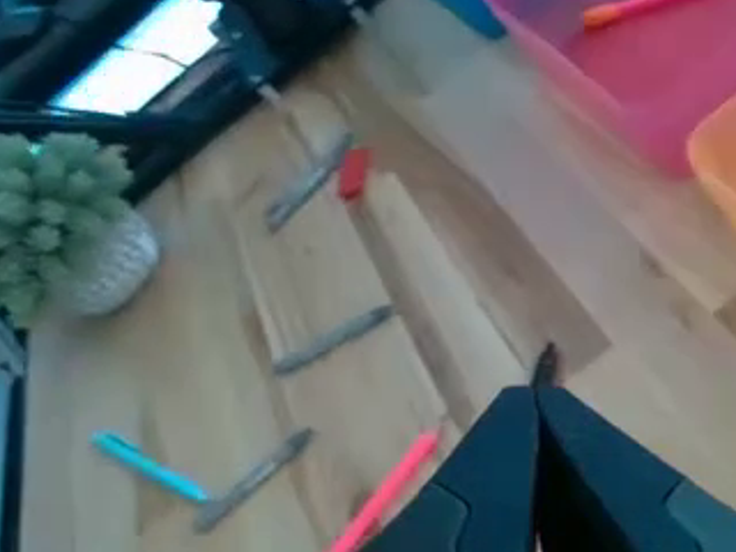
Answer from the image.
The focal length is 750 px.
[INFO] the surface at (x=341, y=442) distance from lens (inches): 17
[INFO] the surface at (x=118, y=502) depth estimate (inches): 20
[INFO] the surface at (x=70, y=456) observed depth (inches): 23
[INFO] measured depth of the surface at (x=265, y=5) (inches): 27
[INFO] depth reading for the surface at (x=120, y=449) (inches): 21
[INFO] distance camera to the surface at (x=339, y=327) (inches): 19
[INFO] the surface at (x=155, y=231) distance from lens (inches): 27
